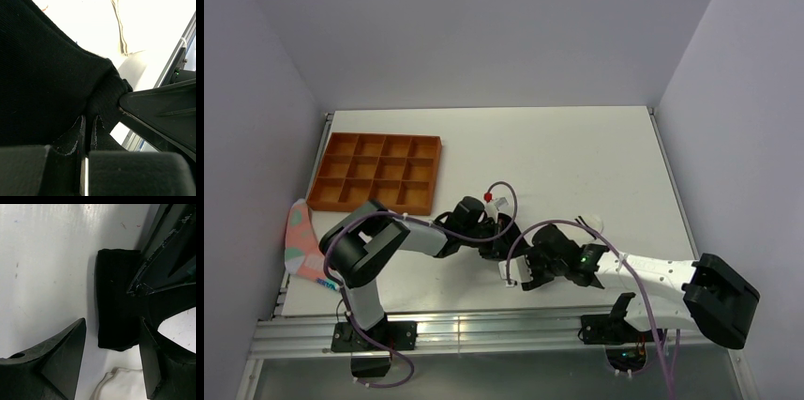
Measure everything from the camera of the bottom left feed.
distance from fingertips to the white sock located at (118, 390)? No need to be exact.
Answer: 9 cm
